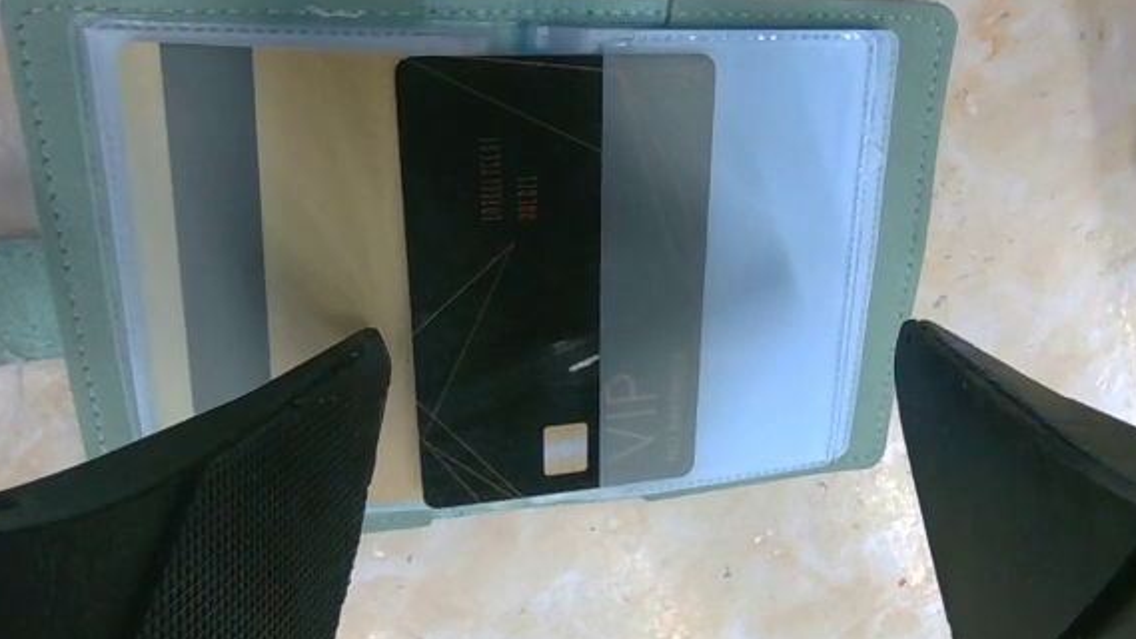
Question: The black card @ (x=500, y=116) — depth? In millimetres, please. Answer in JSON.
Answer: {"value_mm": 146}

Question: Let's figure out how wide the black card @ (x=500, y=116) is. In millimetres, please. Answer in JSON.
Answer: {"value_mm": 34}

